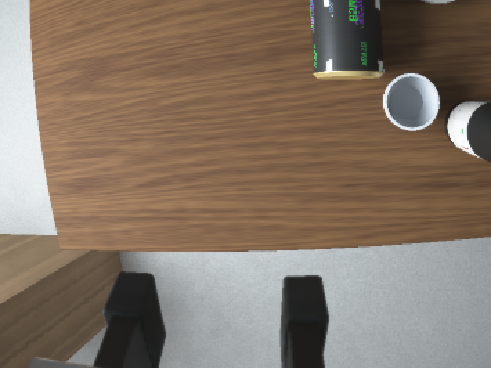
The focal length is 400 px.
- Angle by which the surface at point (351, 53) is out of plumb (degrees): 83
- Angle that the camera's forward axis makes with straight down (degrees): 19
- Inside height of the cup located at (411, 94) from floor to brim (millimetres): 44
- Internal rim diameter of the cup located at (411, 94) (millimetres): 53
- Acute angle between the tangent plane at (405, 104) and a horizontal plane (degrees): 0
